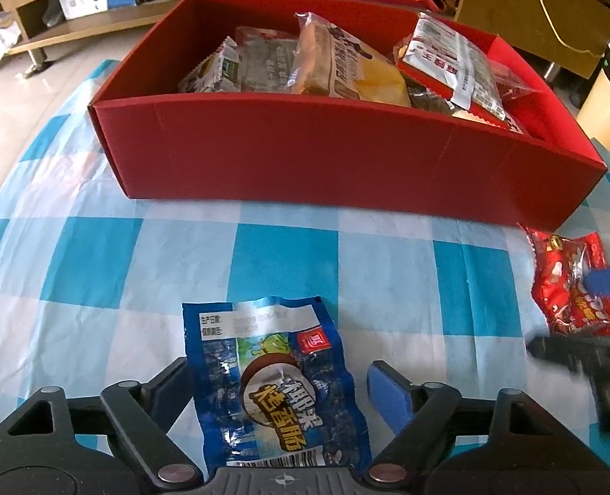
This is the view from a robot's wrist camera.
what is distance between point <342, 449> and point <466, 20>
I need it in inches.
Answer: 34.6 inches
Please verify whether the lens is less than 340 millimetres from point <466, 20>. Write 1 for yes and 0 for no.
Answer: 0
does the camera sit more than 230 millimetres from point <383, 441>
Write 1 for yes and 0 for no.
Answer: 0
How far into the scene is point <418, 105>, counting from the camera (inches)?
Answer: 9.1 inches
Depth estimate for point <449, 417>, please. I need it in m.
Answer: 0.078 metres
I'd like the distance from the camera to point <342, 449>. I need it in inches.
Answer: 4.9 inches
